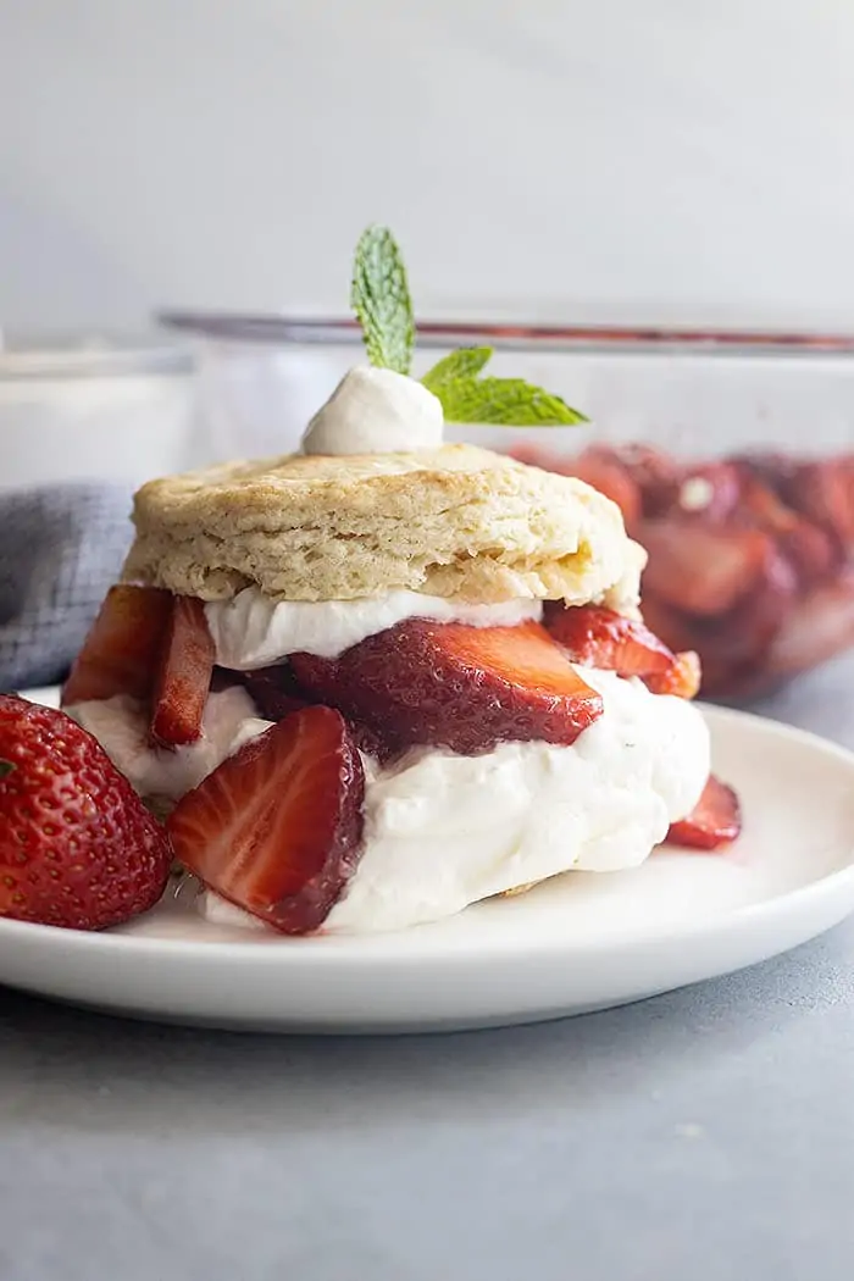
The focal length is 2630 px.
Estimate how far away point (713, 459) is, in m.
0.51
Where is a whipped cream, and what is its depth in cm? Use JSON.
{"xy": [519, 814], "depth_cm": 36.2}
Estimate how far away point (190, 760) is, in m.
0.38
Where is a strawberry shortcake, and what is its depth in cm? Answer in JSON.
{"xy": [392, 680], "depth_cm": 36.6}
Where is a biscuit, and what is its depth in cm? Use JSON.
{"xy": [382, 530], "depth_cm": 36.7}
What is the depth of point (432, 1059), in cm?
33.3
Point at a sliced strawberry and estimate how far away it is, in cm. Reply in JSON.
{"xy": [455, 686], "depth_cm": 36.3}
